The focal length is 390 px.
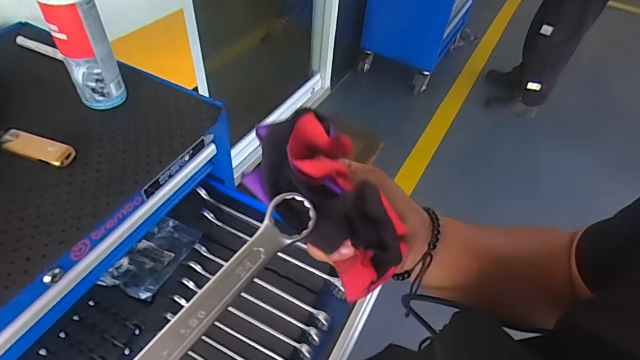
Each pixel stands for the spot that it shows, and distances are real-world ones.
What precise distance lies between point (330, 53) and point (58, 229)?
1879 mm

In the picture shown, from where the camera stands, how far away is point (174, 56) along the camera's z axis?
47.33 inches

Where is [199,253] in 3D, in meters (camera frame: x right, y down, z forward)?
(-0.193, 0.119, 0.628)

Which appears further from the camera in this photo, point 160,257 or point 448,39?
point 448,39

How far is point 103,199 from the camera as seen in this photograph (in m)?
0.503

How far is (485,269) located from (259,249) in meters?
0.230

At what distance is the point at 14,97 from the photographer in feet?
1.943

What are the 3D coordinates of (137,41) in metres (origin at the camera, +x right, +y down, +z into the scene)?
(-0.508, -0.384, 1.125)

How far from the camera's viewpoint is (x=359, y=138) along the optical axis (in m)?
2.120

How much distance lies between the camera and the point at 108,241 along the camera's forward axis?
0.517 meters

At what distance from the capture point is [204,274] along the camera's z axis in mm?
610

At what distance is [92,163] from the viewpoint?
542 millimetres

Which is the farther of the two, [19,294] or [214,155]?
[214,155]

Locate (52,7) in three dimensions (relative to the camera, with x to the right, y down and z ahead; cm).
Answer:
(-33.2, -21.4, 50.6)

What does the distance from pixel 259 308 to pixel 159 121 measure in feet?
1.056

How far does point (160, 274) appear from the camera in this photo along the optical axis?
0.597m

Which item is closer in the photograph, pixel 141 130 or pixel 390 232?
pixel 390 232

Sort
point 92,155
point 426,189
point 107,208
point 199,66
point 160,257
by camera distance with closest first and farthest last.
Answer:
point 107,208
point 92,155
point 160,257
point 199,66
point 426,189

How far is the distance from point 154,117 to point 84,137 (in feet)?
0.324

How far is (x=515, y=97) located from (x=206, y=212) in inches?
77.66

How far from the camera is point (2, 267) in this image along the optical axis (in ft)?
1.411

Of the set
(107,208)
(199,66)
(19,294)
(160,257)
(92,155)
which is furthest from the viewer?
(199,66)

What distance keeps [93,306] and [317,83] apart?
173.8 cm
